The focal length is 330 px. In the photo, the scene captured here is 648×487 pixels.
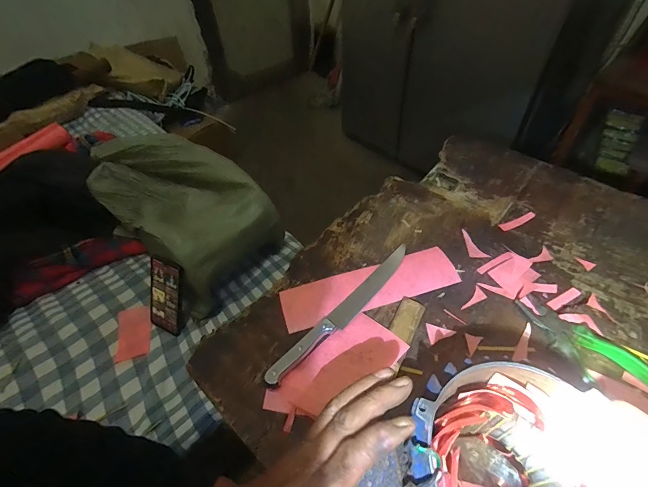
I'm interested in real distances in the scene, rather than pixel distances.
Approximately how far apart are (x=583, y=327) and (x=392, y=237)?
0.285 m

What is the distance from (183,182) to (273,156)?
879mm

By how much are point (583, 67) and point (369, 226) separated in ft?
4.460

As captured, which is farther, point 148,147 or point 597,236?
point 148,147

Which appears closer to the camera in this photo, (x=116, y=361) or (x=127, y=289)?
(x=116, y=361)

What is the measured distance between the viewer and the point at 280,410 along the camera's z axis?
405 mm

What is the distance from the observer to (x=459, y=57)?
4.373 ft

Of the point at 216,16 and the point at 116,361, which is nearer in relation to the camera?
the point at 116,361

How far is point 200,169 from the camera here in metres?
0.797

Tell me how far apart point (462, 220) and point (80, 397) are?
0.781 meters

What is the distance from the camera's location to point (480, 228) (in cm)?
57.0

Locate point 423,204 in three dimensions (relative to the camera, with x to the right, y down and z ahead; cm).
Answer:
(18.5, -7.2, 61.9)

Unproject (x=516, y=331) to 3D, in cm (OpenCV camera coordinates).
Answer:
(25.9, 11.8, 44.8)

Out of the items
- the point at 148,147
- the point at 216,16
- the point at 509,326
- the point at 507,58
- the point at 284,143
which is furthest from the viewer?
the point at 216,16

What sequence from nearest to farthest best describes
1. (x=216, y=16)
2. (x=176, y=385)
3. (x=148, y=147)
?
1. (x=176, y=385)
2. (x=148, y=147)
3. (x=216, y=16)

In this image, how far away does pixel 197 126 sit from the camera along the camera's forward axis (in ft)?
5.335

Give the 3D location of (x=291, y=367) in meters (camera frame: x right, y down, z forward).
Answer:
(-0.042, 0.161, 0.434)

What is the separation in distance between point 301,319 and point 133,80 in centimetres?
168.5

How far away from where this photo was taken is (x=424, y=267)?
52.4 cm

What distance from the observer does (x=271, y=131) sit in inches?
68.81

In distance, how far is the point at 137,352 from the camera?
678mm

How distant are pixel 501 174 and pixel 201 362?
2.053 feet

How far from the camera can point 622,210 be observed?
57.6 centimetres
